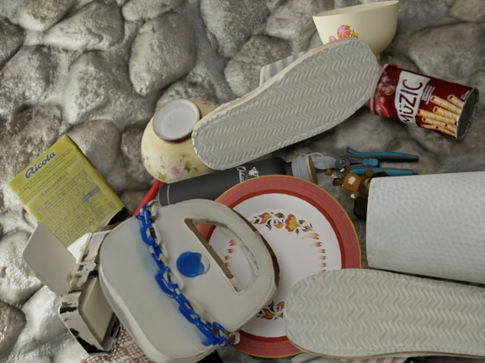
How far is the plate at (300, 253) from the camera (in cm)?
97.7
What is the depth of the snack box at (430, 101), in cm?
100.0
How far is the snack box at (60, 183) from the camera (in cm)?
113.9
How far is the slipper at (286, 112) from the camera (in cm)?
104.5
